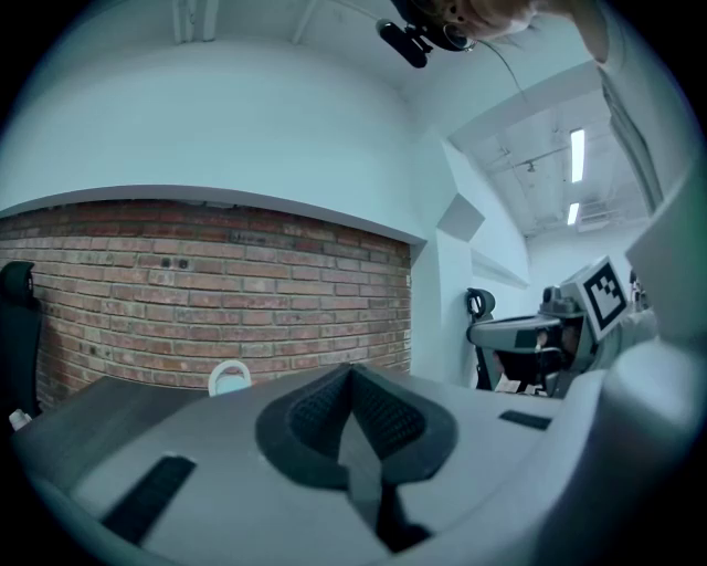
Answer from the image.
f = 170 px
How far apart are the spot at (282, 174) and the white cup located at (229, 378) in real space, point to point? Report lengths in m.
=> Roughly 0.608 m in a straight line.
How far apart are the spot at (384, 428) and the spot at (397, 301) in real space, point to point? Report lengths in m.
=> Roughly 0.831 m in a straight line.
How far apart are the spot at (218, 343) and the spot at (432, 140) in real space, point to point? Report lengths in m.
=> Roughly 1.449 m in a straight line.
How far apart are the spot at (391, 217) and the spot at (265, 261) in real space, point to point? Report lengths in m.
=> Roughly 0.565 m in a straight line.
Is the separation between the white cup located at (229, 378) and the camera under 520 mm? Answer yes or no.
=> yes
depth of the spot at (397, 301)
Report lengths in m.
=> Roughly 0.869 m from the viewpoint.
